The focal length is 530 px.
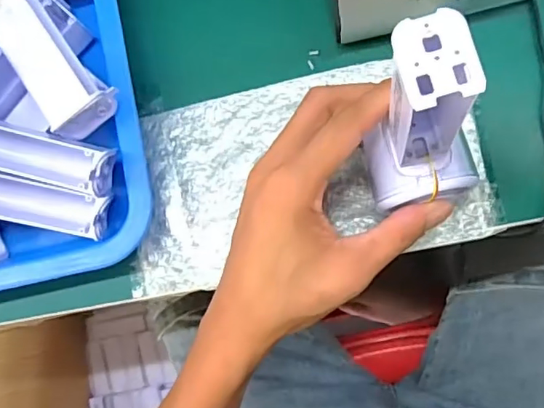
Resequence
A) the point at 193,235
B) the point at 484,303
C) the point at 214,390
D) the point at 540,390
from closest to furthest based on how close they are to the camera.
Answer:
the point at 214,390, the point at 193,235, the point at 540,390, the point at 484,303

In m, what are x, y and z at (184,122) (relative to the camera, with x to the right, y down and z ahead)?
(-0.056, -0.053, 0.351)

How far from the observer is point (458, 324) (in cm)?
52.6

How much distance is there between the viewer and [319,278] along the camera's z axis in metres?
0.269

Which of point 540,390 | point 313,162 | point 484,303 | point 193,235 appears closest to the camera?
point 313,162

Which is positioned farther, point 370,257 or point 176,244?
point 176,244

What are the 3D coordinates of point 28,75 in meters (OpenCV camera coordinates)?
(-0.139, -0.073, 0.314)

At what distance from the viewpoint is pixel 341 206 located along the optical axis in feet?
1.077

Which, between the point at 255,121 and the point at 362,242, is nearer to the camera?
the point at 362,242

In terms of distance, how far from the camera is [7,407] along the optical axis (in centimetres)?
79.2

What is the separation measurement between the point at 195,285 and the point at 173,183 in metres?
0.067

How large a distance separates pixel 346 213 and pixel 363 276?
0.206ft

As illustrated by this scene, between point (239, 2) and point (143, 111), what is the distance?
4.70 inches

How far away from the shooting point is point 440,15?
18.2cm

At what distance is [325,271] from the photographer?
0.882 ft

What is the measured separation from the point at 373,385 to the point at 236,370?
0.864 ft

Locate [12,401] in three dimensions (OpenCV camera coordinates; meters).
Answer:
(-0.384, 0.293, 0.800)

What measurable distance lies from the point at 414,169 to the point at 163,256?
16.7cm

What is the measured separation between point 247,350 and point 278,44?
238 mm

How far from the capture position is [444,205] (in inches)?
10.95

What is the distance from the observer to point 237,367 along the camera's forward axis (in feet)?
0.943

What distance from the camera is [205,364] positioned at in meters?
0.302

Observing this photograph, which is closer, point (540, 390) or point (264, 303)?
point (264, 303)
